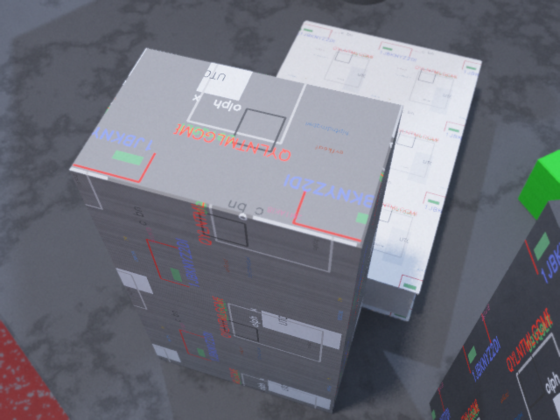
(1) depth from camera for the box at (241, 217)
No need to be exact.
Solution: 20 centimeters
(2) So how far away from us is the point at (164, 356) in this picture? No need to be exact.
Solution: 34 centimeters
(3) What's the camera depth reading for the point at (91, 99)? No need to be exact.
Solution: 45 centimeters
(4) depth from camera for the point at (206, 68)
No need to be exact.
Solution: 23 centimeters
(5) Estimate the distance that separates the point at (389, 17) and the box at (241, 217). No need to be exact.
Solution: 35 centimeters
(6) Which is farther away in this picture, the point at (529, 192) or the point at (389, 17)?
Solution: the point at (389, 17)
